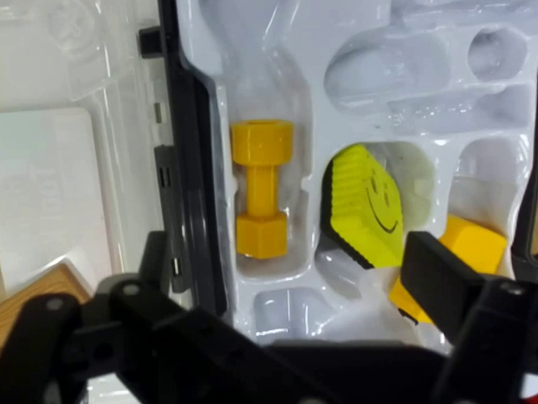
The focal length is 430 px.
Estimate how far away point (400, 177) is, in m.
0.234
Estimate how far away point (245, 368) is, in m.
0.080
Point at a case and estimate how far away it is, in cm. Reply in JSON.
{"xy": [359, 16], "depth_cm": 20.5}
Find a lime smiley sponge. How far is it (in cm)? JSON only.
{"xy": [366, 206], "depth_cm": 21.2}
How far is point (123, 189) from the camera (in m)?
0.254
